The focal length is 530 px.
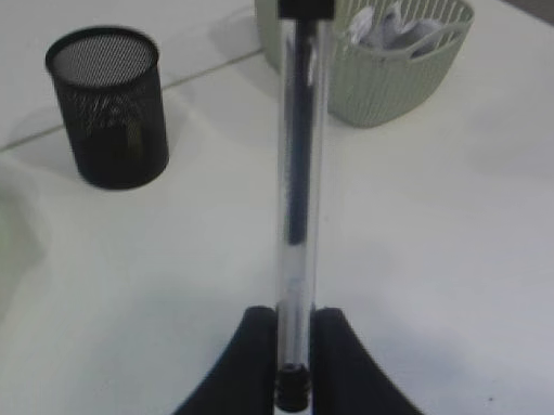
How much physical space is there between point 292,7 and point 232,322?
318 mm

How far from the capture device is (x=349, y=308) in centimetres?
39.2

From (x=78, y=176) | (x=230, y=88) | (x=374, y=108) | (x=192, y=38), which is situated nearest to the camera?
(x=78, y=176)

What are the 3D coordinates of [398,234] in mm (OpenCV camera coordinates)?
(101, 23, 444)

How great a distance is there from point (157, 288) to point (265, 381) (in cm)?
31.7

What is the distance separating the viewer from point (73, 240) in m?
0.42

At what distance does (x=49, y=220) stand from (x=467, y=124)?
40.9 cm

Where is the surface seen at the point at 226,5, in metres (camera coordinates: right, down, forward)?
(-0.065, -0.258, 0.684)

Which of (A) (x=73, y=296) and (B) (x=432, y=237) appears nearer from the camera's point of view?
(A) (x=73, y=296)

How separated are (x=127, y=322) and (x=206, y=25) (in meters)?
0.41

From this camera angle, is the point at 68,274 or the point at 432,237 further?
the point at 432,237

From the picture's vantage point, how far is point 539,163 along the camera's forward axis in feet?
1.69

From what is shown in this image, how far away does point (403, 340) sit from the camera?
376 millimetres

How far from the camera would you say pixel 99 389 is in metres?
0.34

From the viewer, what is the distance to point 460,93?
58.5cm

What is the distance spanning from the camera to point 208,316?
381 millimetres

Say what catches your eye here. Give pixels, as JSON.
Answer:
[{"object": "clear black-capped pen", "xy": [297, 181]}]

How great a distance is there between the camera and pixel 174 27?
0.64 m
